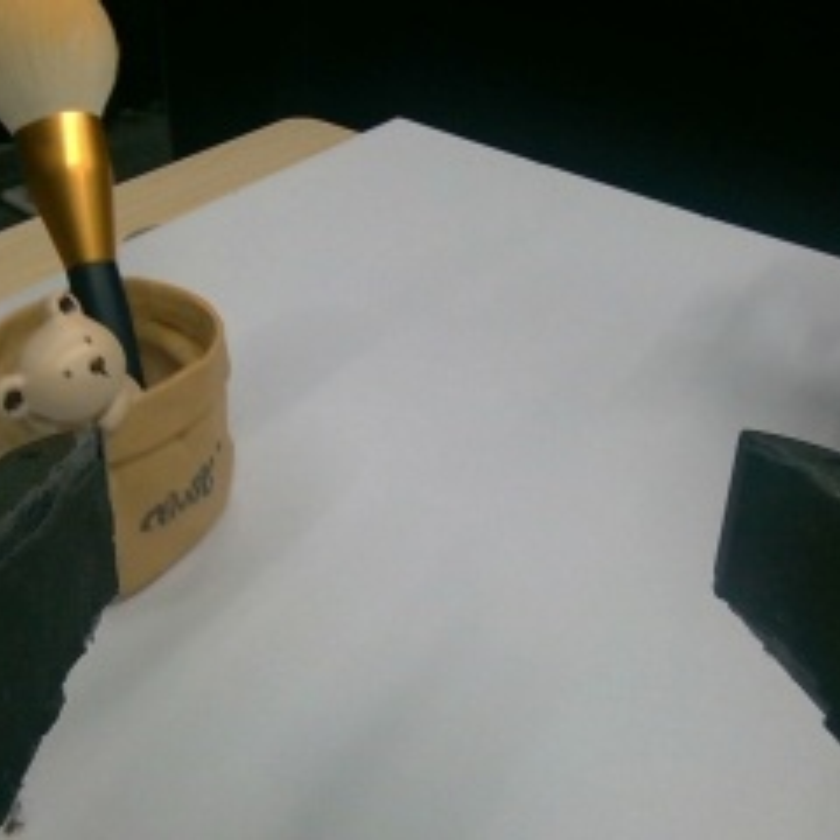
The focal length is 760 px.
If the camera panned right, would the gold ferrule seen at (64, 141)'s distance from the centre of the view grow?
yes
Which direction of camera yaw, left or right, would bring the gold ferrule seen at (64, 141) closer to the middle of the image?
left
